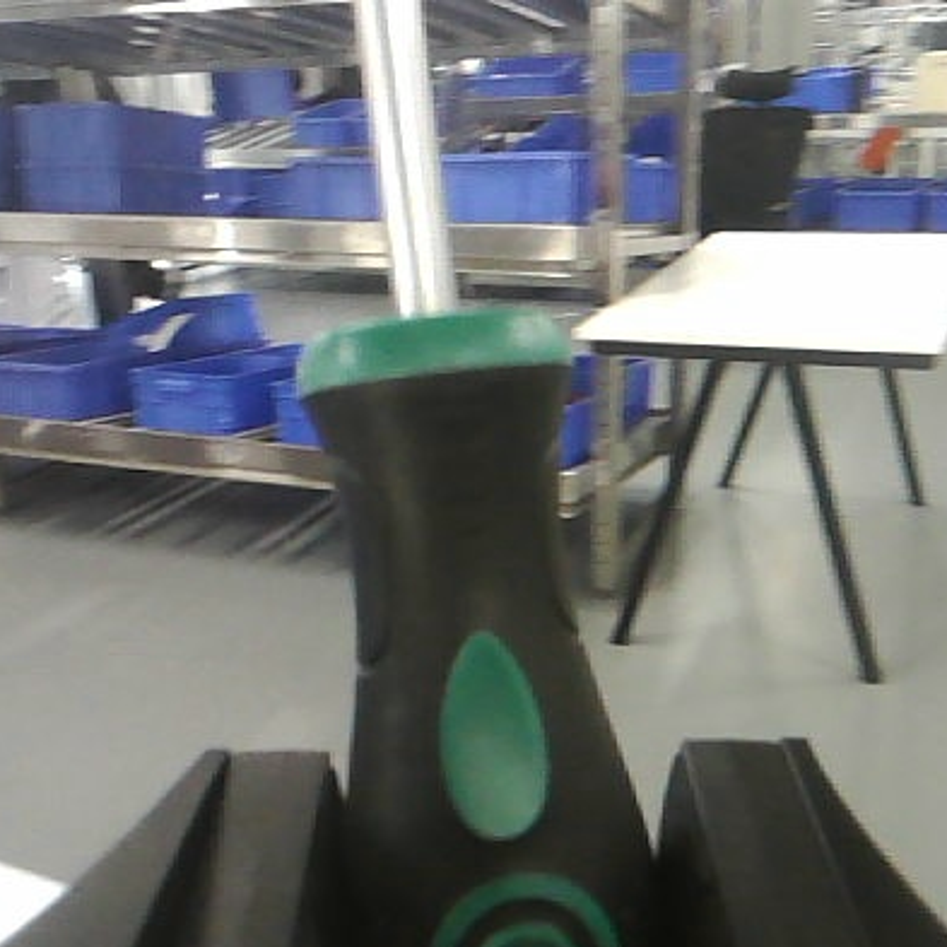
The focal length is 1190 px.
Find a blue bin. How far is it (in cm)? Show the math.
Position in the image: (90, 133)
Opposite edges: (19, 133), (202, 139)
Apparent span = √((202 − 19)² + (139 − 133)²) = 183 px
Physical span ≈ 47.6 cm
Distance = focal length × physical span ÷ apparent span = 1190 × 47.6 ÷ 183 = 309.5 cm
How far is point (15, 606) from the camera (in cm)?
282.2
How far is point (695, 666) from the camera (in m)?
2.385
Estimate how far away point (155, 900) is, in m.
0.085
